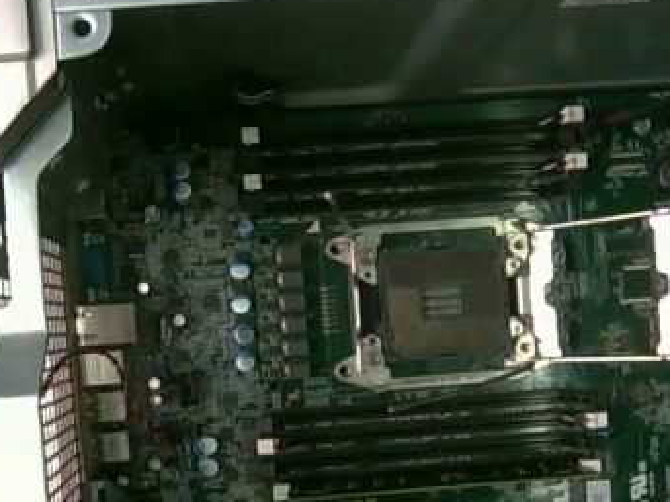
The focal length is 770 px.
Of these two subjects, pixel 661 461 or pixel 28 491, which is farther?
pixel 661 461

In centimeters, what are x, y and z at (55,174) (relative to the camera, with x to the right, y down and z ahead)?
(-9.1, -2.5, 24.6)

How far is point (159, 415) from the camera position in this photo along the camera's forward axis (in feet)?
1.099

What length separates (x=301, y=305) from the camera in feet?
1.134

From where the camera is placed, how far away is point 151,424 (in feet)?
1.092

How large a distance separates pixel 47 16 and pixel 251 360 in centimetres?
18.0

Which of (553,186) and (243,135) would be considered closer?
(243,135)

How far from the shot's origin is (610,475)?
0.364 metres

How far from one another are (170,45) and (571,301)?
0.712 feet

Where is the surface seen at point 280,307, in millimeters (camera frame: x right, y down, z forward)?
(-25, 26, 348)

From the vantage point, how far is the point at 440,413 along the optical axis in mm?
353

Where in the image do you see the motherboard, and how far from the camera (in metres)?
(217,352), 0.343 metres

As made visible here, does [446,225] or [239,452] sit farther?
[446,225]

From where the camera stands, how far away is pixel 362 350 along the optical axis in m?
0.351

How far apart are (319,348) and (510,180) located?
0.380 feet

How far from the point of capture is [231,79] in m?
0.309

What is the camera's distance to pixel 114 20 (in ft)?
0.679

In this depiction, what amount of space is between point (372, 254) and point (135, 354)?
0.379 ft
